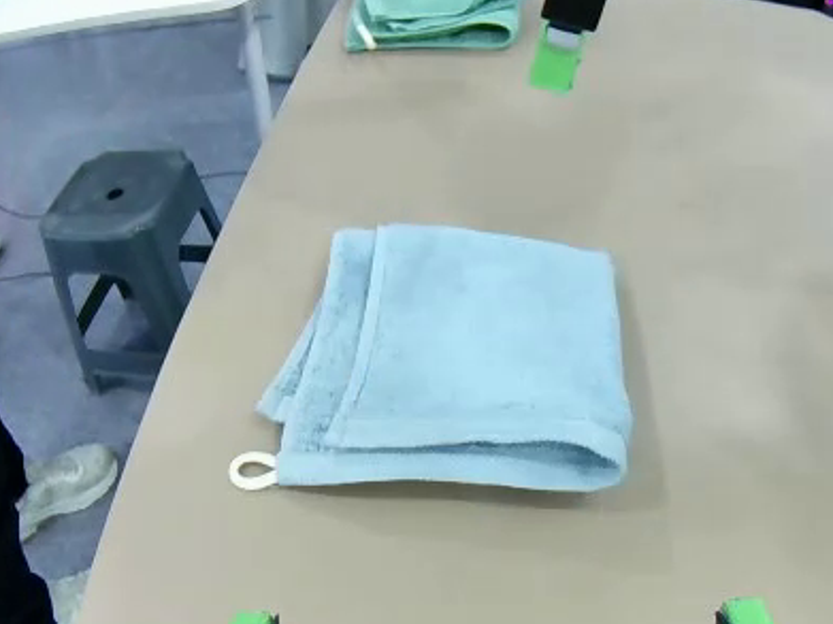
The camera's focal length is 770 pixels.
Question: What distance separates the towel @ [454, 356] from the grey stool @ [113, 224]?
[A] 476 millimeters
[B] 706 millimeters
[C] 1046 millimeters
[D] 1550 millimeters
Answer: [C] 1046 millimeters

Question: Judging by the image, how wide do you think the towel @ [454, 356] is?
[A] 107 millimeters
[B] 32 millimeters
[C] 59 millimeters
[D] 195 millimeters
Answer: [D] 195 millimeters

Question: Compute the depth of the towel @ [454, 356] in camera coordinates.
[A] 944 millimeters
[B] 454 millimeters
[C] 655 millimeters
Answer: [B] 454 millimeters

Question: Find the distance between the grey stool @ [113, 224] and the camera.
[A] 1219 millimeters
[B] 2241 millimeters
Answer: [A] 1219 millimeters

